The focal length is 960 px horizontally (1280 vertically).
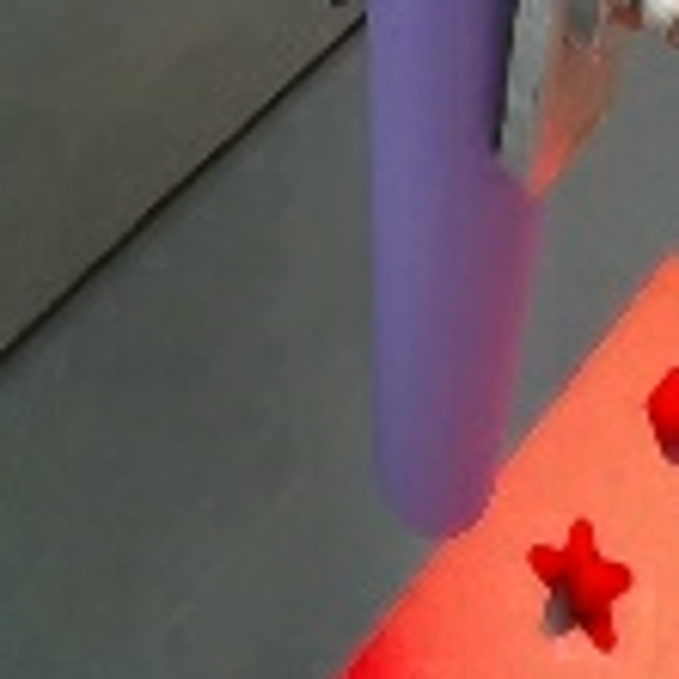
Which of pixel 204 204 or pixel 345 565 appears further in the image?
pixel 204 204

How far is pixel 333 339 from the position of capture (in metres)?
0.436

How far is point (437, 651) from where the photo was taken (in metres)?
0.335

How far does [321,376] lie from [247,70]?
126mm

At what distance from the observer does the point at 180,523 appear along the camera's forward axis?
405 mm

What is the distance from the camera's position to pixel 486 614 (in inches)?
13.37

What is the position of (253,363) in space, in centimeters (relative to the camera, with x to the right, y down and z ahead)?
(-3.8, 0.7, 43.3)

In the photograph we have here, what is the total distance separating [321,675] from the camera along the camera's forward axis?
0.382 metres

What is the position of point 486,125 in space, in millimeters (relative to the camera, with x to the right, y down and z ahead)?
(23, -25, 149)

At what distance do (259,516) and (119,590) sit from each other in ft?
0.195

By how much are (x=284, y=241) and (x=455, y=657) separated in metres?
0.181

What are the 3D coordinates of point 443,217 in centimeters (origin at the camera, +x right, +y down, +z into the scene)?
(1.8, -1.6, 16.5)

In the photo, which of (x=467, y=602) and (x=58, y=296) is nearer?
(x=467, y=602)

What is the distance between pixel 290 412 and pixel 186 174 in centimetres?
10.6

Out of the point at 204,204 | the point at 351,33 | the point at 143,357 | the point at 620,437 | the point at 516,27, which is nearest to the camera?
the point at 516,27

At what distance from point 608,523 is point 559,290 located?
0.115 m

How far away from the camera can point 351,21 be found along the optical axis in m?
0.501

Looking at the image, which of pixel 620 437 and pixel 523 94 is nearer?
pixel 523 94

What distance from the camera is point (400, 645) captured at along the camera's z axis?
336 mm

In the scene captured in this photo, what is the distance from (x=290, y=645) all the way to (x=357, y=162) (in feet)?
0.592

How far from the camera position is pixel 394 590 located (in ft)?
1.292

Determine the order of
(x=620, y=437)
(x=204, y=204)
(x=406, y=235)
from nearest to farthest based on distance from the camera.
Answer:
(x=406, y=235) < (x=620, y=437) < (x=204, y=204)

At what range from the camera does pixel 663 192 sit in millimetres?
464
